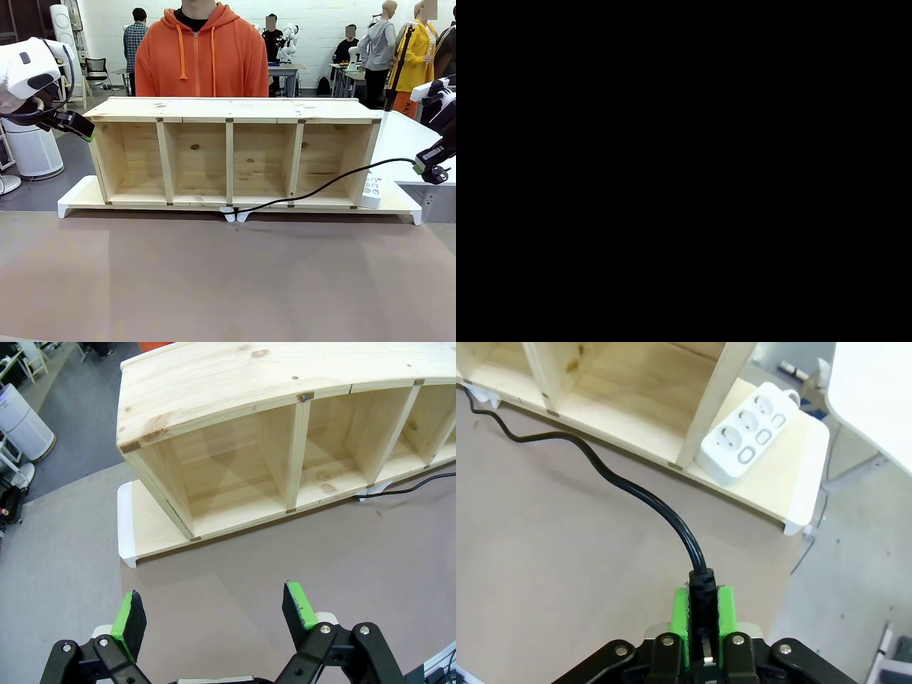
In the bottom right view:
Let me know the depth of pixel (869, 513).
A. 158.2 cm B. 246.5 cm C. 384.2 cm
A
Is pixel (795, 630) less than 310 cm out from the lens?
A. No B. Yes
B
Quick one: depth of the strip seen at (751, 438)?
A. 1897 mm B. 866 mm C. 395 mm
C
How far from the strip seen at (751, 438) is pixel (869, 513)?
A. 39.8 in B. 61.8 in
B
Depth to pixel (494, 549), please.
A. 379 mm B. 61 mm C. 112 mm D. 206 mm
A
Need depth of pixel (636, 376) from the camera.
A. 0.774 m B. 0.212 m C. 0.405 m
C
